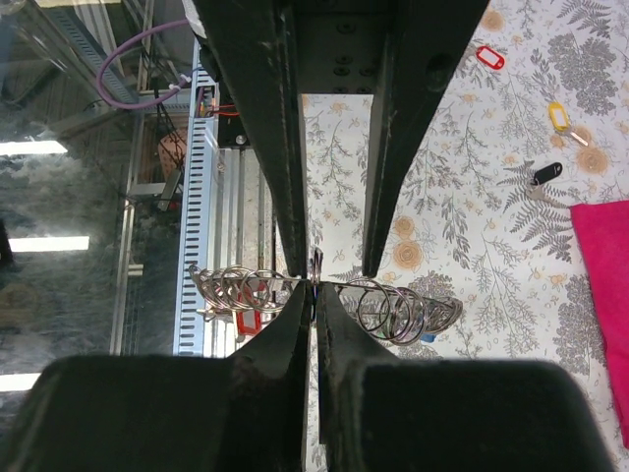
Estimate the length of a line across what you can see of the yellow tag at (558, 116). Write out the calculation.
Real span: about 4.9 cm
Opposite edges: (553, 102), (564, 131)
Span in the image = sqrt((564 - 553)^2 + (131 - 102)^2) = 31 px
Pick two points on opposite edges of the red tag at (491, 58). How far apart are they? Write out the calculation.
Real span: about 4.9 cm
Opposite edges: (477, 49), (502, 66)
Span in the image = sqrt((502 - 477)^2 + (66 - 49)^2) = 30 px
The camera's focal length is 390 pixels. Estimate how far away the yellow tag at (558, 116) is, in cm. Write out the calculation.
Depth = focal length * real span / span in the image = 390 * 4.9 / 31 = 61.6 cm
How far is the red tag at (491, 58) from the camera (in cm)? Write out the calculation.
Depth = focal length * real span / span in the image = 390 * 4.9 / 30 = 63.7 cm
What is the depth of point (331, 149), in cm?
57.1
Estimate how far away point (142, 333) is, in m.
0.506
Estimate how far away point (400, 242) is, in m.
0.532
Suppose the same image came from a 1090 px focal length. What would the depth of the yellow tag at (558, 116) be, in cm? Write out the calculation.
Depth = focal length * real span / span in the image = 1090 * 4.9 / 31 = 172.3 cm
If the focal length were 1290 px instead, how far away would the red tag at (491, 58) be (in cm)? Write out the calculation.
Depth = focal length * real span / span in the image = 1290 * 4.9 / 30 = 210.7 cm
